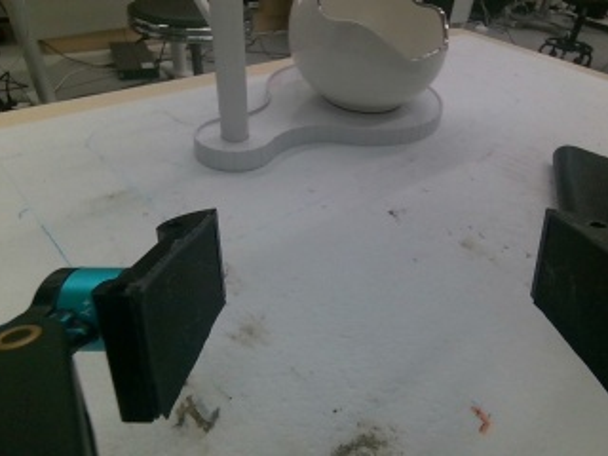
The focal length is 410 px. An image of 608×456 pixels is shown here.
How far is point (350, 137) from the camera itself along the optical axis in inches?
13.20

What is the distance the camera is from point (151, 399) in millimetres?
62

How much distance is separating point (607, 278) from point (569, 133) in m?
0.388

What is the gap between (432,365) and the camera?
18.2 centimetres

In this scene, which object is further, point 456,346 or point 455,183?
point 455,183

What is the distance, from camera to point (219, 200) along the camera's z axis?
0.270 meters

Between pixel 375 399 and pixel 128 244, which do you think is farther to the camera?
pixel 128 244

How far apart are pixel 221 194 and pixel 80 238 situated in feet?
0.272

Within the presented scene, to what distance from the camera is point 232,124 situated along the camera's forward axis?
0.296 metres

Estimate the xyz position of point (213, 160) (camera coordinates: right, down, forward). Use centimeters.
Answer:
(-6.2, -4.7, 29.4)

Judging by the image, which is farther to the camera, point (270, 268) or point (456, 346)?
point (270, 268)

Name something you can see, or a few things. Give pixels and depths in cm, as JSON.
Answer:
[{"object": "white cracked-egg bowl", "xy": [371, 50], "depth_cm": 29.8}]

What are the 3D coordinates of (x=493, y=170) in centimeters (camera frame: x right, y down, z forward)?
(15.3, -4.7, 32.1)

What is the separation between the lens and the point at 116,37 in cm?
224.6

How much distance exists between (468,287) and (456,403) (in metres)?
0.071

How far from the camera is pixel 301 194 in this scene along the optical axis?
28.0 centimetres

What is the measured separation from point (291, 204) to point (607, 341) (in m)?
0.212

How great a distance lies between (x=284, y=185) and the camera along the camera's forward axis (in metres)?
0.286
